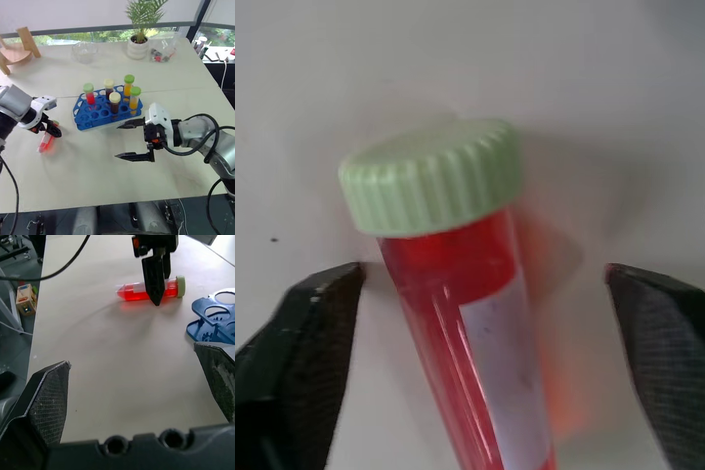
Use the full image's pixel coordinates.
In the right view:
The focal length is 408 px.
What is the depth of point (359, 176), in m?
0.074
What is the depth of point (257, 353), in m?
0.063
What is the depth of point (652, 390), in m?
0.082
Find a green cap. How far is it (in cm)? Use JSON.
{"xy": [431, 189], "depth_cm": 7.0}
